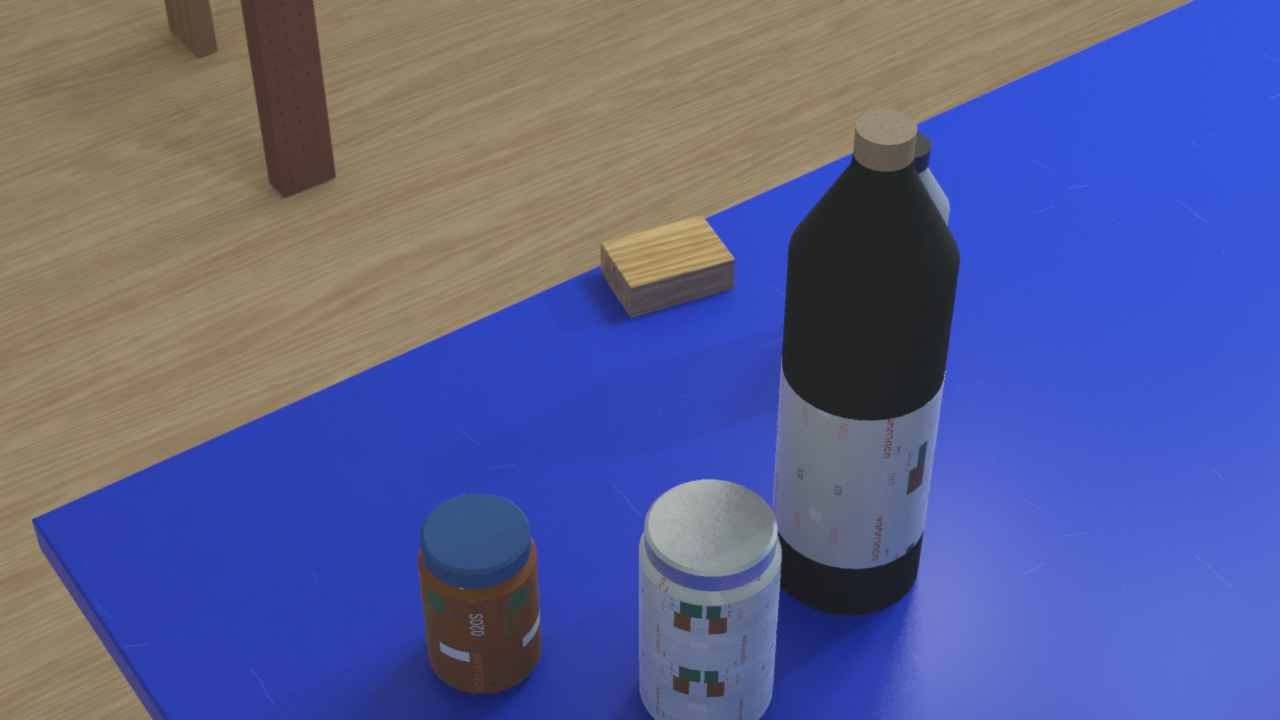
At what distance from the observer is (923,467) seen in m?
1.088

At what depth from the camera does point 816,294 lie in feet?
3.285

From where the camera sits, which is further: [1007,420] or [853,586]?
[1007,420]

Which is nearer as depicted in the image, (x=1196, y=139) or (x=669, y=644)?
(x=669, y=644)

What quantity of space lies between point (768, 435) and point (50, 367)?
50.54 inches

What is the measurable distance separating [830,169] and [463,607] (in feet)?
1.800

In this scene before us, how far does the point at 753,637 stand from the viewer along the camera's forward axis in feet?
3.373

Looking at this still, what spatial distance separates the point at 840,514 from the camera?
1.091 metres

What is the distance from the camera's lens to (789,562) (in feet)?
3.743

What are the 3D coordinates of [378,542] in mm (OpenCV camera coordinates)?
(-156, 109, 1189)

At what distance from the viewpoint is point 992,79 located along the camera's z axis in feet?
8.934

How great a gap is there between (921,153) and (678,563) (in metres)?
0.355

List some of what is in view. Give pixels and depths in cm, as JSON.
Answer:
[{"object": "bottle", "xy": [862, 377], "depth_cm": 102.2}, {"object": "block", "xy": [667, 266], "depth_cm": 133.9}]

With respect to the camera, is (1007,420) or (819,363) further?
(1007,420)

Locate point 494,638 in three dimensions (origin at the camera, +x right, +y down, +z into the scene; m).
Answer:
(-0.078, 0.149, 1.067)

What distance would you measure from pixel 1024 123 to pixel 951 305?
52.6 cm

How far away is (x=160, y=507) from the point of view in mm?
1210

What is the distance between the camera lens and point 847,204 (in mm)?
985
